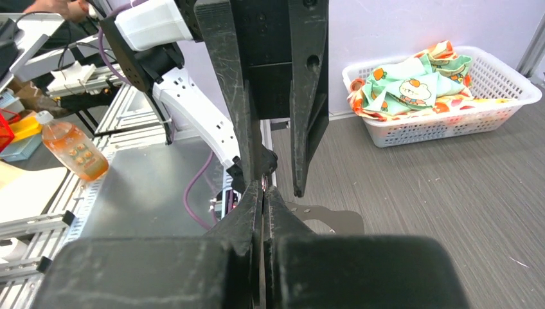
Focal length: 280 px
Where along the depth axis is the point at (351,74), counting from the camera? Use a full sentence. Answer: The distance between the lens and the point at (351,74) is 731 mm.
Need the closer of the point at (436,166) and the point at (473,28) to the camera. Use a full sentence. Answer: When the point at (436,166) and the point at (473,28) are compared by distance to the camera, the closer is the point at (436,166).
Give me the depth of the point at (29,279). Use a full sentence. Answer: The distance between the lens and the point at (29,279) is 568 mm.
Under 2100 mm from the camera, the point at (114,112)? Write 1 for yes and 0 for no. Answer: 1
